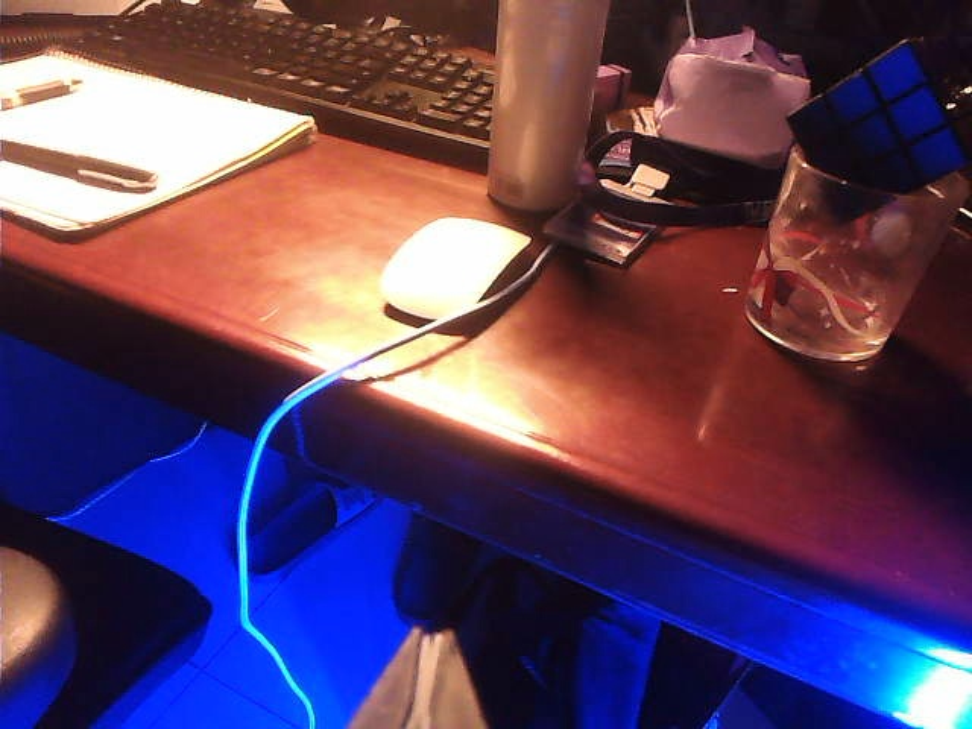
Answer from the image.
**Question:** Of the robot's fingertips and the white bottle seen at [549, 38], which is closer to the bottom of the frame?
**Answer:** the robot's fingertips

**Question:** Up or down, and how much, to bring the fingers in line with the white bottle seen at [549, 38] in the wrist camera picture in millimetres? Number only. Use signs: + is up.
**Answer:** 50

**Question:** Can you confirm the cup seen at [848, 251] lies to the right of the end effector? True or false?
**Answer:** true

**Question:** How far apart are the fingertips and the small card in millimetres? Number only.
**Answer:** 372

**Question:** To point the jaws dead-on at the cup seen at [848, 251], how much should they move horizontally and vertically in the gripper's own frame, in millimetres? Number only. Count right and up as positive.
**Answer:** (170, -31)

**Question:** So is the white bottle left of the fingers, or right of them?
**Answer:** right

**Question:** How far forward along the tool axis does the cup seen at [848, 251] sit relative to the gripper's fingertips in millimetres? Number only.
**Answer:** 247

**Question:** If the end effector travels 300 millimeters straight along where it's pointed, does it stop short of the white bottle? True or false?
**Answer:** true

